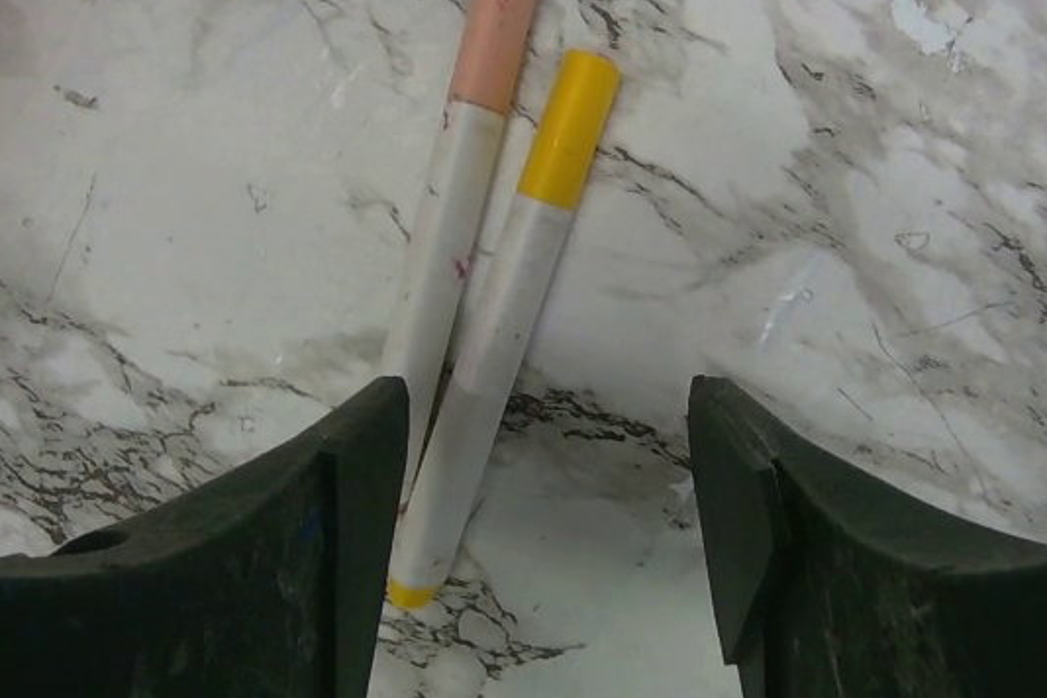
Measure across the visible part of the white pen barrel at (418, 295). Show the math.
Actual size ≈ 1.3 cm
Edges: (398, 290), (457, 306)
Size in pixels = √((457 − 398)² + (306 − 290)²) = 61 px
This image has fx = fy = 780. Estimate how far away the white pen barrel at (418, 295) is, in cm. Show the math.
Depth = focal length × actual size / size in pixels = 780 × 1.3 / 61 = 16.6 cm
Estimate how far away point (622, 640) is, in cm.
17.3
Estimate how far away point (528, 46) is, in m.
0.161
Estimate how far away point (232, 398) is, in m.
0.174
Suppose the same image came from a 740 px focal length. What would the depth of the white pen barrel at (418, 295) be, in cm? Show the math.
Depth = focal length × actual size / size in pixels = 740 × 1.3 / 61 = 15.8 cm
